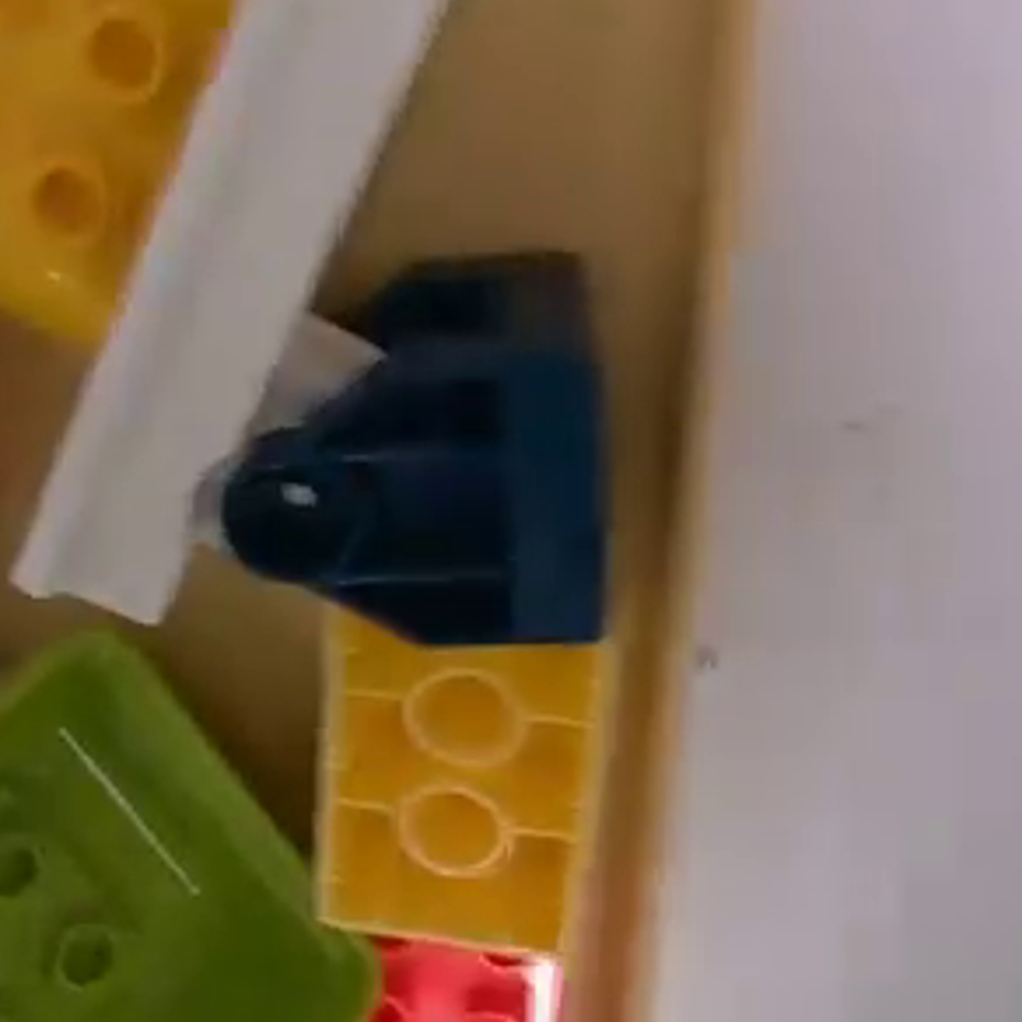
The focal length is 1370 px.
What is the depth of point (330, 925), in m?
0.175
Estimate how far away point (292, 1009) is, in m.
0.174
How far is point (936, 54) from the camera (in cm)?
14.5
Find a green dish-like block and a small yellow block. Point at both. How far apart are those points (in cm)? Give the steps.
Green dish-like block: pixel (47, 946), depth ~ 16.8 cm
Small yellow block: pixel (463, 789), depth ~ 15.9 cm
Difference across the image ~ 5.6 cm
Depth difference = 16.8 - 15.9 = 0.9 cm
Total distance = sqrt(difference across the image**2 + depth difference**2) = sqrt(5.6**2 + 0.9**2) = 5.7 cm
